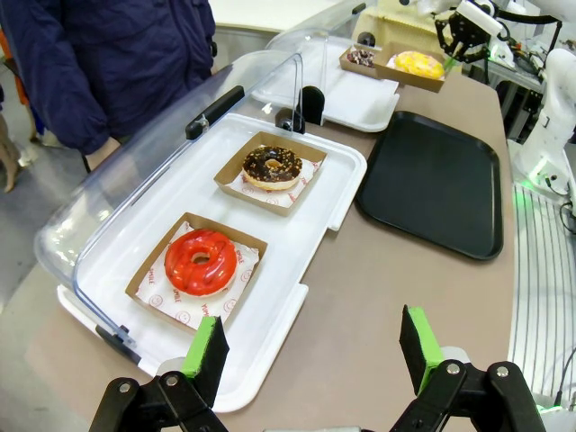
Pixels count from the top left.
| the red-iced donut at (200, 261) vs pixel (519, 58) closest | the red-iced donut at (200, 261) |
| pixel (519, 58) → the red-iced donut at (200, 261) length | 200.0 cm |
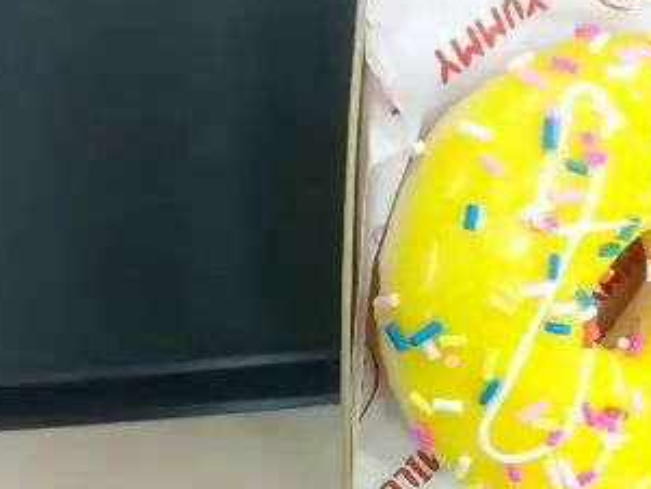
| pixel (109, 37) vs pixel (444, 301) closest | pixel (444, 301) |
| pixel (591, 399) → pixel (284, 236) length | 17.0 cm |
